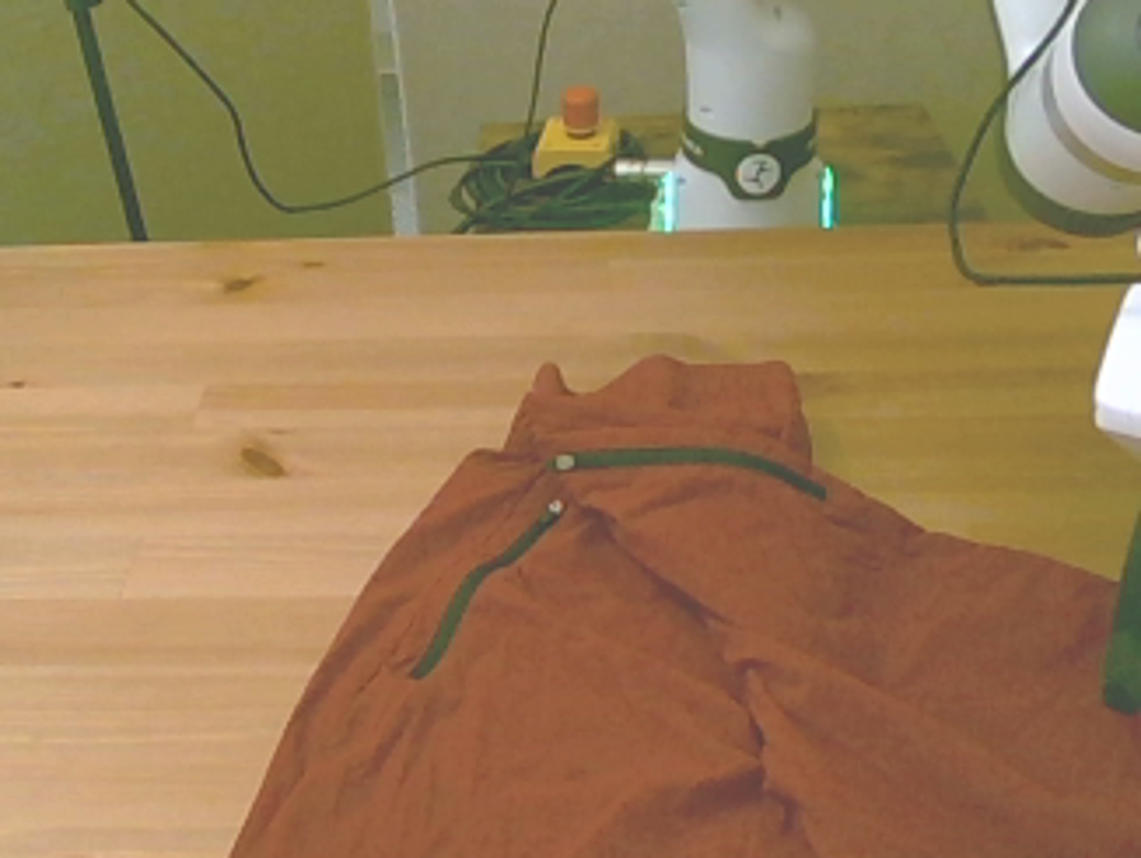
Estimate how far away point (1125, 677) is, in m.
0.573
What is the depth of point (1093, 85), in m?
0.600
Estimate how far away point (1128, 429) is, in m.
0.553
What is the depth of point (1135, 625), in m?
0.574
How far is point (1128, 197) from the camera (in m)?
0.663
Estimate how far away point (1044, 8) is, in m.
0.724
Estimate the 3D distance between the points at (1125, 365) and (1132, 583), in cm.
9.8
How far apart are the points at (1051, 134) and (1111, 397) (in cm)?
15.8
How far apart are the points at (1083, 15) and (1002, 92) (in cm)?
13.1
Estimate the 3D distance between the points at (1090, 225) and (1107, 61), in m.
0.136
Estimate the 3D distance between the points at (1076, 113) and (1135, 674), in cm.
24.4
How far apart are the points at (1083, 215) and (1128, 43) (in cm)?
12.9
